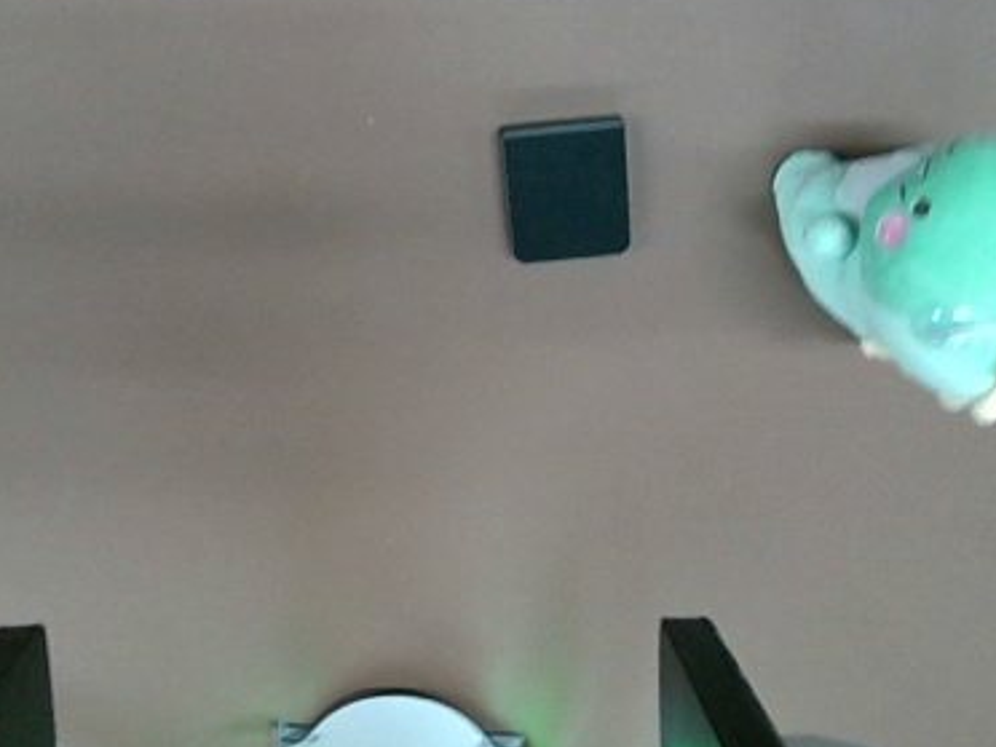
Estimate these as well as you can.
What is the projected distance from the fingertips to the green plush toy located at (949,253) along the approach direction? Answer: 11.6 in.
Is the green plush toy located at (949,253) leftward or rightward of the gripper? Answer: Right.
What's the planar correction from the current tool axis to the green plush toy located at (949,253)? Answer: 9.7 in to the right, then 1.2 in up.
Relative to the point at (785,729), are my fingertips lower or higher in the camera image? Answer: Higher.
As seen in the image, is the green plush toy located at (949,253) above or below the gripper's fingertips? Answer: Above.
